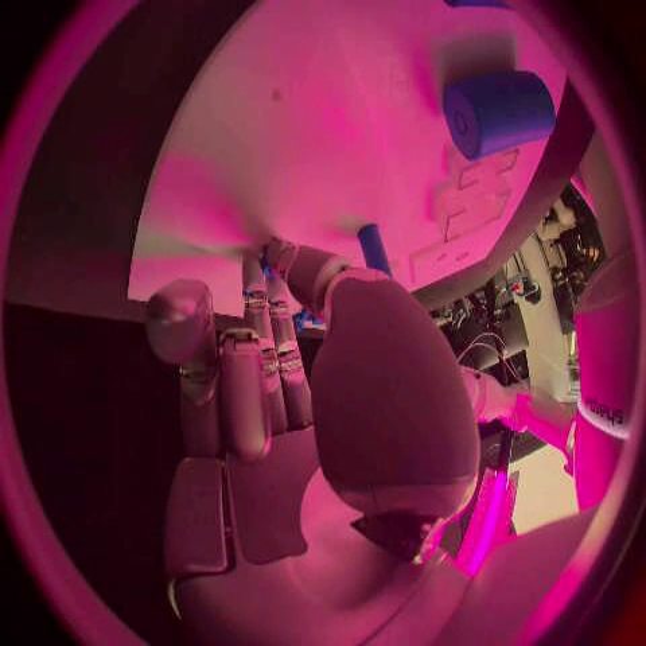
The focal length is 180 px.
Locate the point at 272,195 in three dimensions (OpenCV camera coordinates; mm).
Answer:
(-26, -56, 89)

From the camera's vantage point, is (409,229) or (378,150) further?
(409,229)

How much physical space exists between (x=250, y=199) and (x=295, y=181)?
0.026m

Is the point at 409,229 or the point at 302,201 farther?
the point at 409,229

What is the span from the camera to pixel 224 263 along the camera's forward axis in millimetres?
126

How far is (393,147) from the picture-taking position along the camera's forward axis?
8.0cm

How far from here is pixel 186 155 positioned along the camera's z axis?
0.053m

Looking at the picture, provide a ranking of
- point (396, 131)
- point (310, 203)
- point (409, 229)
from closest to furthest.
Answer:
point (396, 131) < point (310, 203) < point (409, 229)

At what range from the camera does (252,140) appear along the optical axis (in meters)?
0.060

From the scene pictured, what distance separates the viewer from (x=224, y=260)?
0.123 m

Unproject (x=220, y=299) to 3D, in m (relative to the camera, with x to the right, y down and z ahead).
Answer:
(-0.107, -0.019, 0.177)

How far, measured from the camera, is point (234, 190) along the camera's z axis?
0.257 ft

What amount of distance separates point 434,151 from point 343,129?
64 mm

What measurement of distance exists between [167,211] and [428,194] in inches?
6.96

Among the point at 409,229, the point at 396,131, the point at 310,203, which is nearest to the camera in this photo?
the point at 396,131

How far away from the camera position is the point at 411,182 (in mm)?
104

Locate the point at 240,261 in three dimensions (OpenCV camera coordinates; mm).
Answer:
(-62, -37, 130)

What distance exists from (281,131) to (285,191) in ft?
0.099

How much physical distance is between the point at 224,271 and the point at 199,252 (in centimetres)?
2.9

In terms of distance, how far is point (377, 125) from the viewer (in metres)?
0.068

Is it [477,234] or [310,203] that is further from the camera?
[477,234]

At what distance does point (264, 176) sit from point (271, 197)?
0.012m

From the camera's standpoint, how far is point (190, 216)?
0.079 meters
